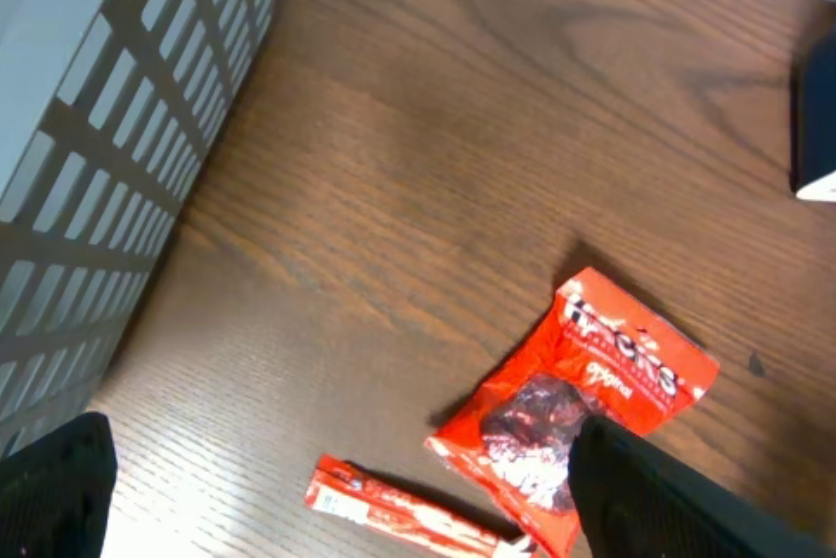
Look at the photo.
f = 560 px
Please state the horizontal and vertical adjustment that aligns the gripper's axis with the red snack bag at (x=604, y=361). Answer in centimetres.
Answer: To line the gripper up with the red snack bag at (x=604, y=361) in its own frame, it should move 16.5 cm right and 14.4 cm down.
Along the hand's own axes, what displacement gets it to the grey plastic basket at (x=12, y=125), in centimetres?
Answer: About 6.9 cm left, 4.3 cm up and 4.8 cm forward.
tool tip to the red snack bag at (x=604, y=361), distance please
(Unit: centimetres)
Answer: It measures 30.3 cm.
